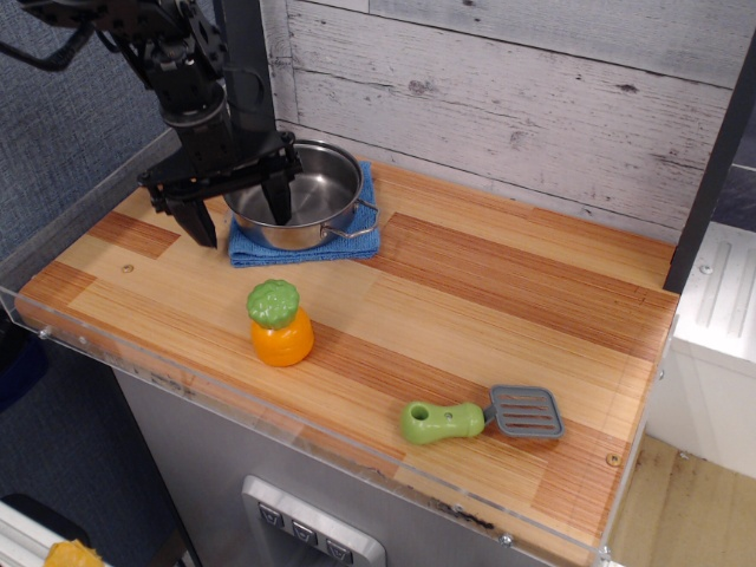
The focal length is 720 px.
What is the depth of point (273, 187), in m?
0.470
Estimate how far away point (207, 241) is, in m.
0.495
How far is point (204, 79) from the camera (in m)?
0.404
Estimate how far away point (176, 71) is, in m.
0.391
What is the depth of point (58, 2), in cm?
30.8
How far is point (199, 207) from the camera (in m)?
0.489
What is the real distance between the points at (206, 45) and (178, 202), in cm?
11.2
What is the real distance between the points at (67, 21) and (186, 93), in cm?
8.1
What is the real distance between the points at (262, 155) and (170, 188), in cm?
6.4
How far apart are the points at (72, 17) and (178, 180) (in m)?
0.138
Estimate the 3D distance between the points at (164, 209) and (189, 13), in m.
0.148
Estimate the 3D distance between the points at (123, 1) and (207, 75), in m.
0.092
